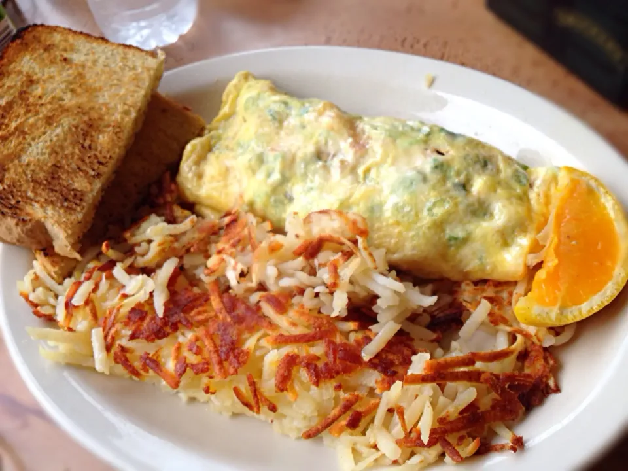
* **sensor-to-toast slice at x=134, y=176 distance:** 17.2 inches.
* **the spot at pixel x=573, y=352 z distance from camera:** 14.4 inches.
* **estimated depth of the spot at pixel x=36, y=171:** 16.4 inches.
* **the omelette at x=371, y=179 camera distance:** 15.4 inches.
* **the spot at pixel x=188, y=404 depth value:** 15.0 inches.
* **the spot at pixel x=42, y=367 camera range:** 15.0 inches.
